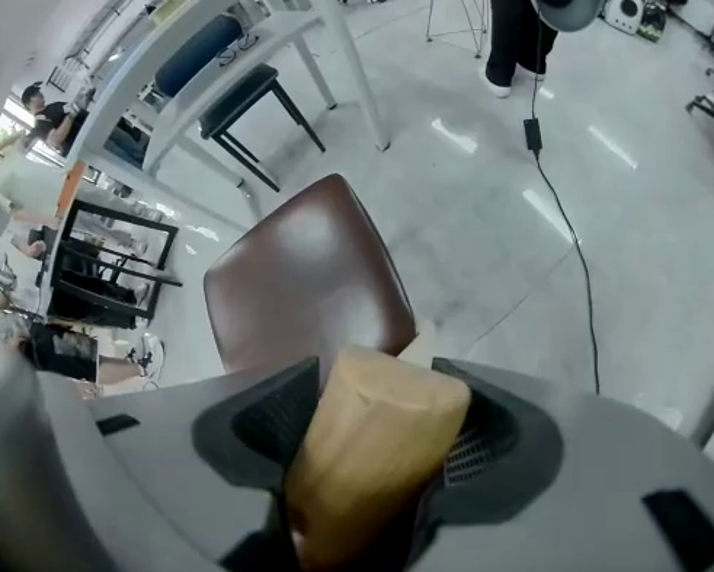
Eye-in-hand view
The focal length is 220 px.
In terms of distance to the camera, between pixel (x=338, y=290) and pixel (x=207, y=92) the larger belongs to pixel (x=207, y=92).
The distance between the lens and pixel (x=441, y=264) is 66.9 cm.
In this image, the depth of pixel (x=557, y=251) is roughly 53.1 cm.
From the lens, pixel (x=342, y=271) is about 32.7 cm away.
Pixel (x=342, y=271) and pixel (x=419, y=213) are 51.3 cm apart.
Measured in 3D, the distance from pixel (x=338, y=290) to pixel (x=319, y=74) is 111.2 cm.
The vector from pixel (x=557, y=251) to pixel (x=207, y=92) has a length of 112.8 cm.
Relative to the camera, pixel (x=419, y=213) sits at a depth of 71.7 cm.
